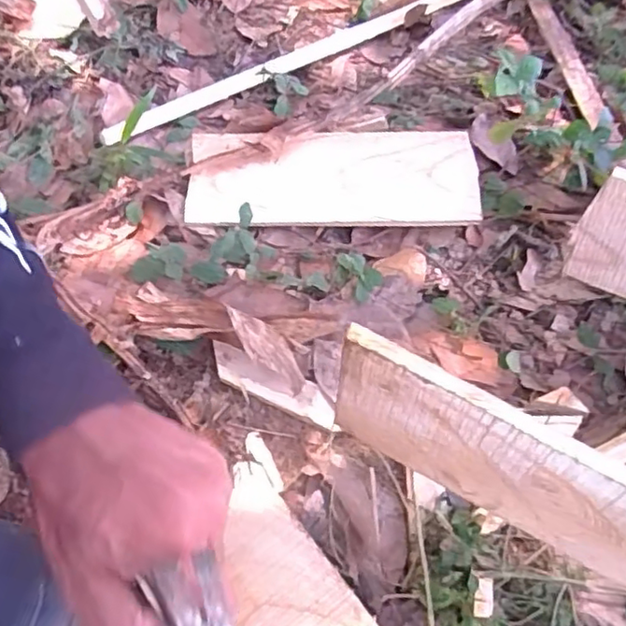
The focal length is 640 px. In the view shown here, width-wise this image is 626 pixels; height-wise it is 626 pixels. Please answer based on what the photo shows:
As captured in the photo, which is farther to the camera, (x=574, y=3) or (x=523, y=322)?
(x=574, y=3)

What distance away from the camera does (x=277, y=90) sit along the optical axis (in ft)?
2.460

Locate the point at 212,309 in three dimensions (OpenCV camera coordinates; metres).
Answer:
(-0.090, -0.003, 0.572)

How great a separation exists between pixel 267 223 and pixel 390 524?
321 mm

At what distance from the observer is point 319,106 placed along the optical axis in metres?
0.751

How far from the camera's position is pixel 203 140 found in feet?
2.328

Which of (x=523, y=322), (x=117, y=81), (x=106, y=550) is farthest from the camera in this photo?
(x=117, y=81)

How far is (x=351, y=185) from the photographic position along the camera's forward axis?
67.4cm

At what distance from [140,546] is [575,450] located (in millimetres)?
232

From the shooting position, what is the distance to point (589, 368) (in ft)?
1.902

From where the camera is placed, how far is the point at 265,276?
2.043ft

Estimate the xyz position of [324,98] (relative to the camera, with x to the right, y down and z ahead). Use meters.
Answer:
(0.014, -0.258, 0.765)

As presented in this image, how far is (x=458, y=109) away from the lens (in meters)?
0.761

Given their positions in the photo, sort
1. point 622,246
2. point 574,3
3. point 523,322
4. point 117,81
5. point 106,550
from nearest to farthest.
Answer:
point 106,550
point 622,246
point 523,322
point 117,81
point 574,3

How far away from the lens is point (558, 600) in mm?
457

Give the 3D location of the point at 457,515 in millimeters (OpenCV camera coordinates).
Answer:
(114, 160, 502)

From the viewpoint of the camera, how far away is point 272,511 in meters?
0.497

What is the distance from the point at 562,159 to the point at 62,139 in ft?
1.833

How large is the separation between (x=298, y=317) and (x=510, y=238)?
252 mm

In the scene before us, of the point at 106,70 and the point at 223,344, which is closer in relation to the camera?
the point at 223,344

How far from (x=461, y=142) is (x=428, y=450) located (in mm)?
411

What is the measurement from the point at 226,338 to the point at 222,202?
0.548 feet

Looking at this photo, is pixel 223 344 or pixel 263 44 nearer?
pixel 223 344
